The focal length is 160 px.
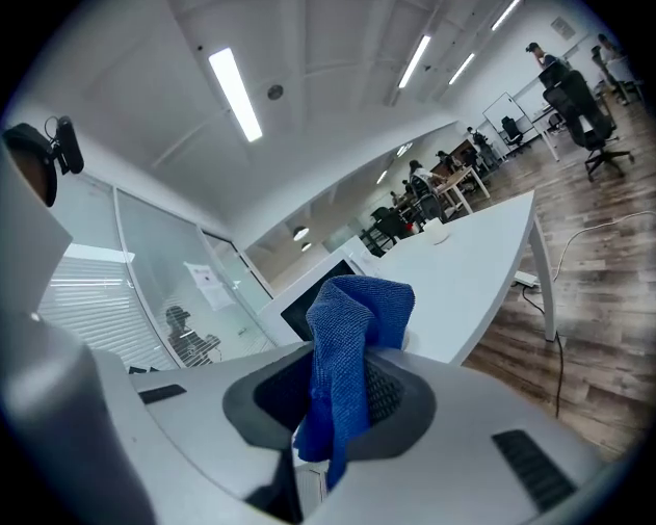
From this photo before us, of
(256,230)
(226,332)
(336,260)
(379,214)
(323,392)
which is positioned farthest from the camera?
(256,230)

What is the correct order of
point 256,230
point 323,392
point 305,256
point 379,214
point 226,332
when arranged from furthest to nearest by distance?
1. point 305,256
2. point 256,230
3. point 379,214
4. point 226,332
5. point 323,392

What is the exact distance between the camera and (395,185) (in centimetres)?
420.7

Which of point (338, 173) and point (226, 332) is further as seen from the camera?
point (338, 173)

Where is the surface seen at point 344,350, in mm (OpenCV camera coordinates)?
(9, 50, 82)

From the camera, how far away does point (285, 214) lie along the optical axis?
2.734 meters

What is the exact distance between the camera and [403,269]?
651mm

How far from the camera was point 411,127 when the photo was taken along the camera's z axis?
2958 mm

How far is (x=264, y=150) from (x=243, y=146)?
17.30 inches

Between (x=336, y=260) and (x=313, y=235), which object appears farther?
(x=313, y=235)

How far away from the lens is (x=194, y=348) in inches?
26.25

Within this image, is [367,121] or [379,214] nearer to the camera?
[379,214]

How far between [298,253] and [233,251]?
1841 mm

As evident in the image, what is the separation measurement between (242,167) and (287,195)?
3.382 feet

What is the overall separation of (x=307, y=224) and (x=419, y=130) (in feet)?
12.731

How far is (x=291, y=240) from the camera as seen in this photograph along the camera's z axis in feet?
13.059

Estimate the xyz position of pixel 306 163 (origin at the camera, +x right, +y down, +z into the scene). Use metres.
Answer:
(-0.431, -1.920, 2.758)

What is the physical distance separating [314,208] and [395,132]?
9.088ft

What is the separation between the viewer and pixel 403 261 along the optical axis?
740mm

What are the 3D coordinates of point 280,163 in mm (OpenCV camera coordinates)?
(-930, -1909, 2694)

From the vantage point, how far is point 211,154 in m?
1.860

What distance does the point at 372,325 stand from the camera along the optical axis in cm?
9.1

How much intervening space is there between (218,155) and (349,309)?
10.268 ft
